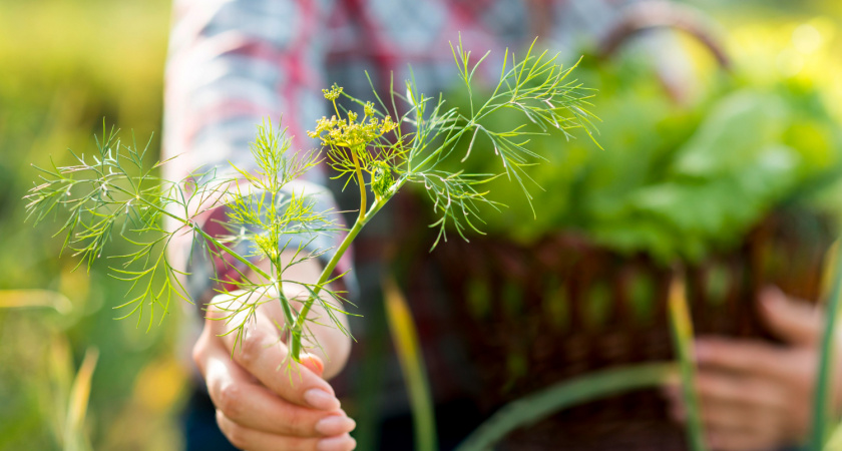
Operator: What's the camera depth reading for the dill sprig?
[a] 20.5 centimeters
[b] 9.7 centimeters
[c] 43.5 centimeters
[d] 92.1 centimeters
Robot: c
